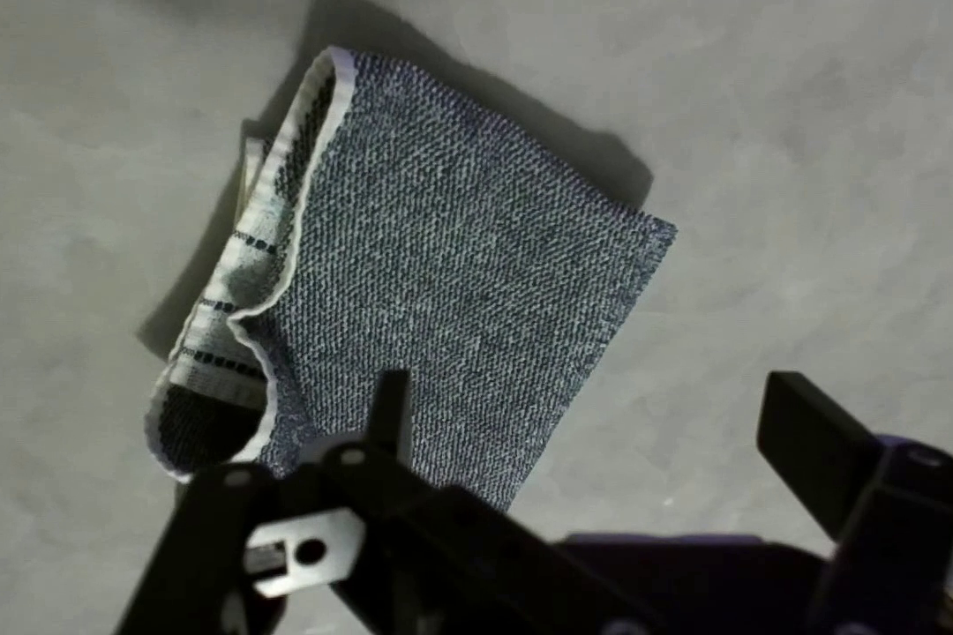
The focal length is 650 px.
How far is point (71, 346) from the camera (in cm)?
32.5
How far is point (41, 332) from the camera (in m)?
0.319
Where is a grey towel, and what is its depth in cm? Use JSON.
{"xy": [431, 257], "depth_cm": 30.8}
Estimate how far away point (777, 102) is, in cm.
34.1
